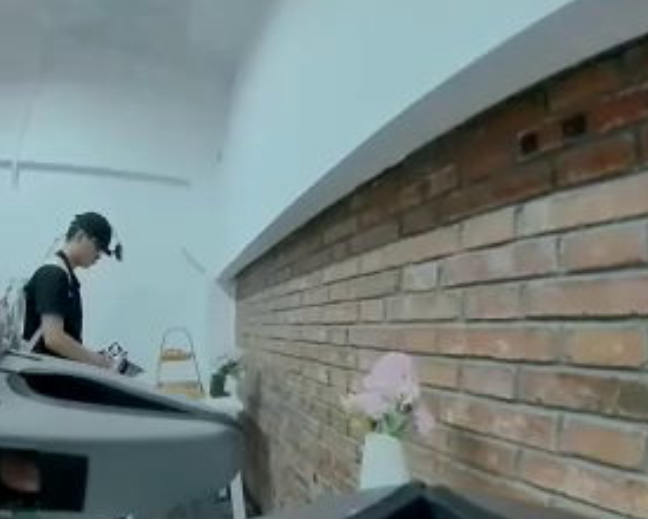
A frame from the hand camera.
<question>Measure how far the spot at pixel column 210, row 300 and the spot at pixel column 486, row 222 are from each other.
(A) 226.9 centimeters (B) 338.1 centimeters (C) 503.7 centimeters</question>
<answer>A</answer>
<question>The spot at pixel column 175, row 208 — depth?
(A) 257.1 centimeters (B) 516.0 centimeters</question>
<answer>A</answer>
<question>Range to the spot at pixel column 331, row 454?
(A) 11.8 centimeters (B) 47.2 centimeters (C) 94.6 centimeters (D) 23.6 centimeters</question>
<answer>C</answer>
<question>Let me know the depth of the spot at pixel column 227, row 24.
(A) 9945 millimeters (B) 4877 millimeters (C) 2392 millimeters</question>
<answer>C</answer>
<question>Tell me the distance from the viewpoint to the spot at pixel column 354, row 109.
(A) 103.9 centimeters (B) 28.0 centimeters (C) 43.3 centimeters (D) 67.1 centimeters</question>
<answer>D</answer>
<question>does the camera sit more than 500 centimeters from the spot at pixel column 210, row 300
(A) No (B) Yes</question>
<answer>A</answer>
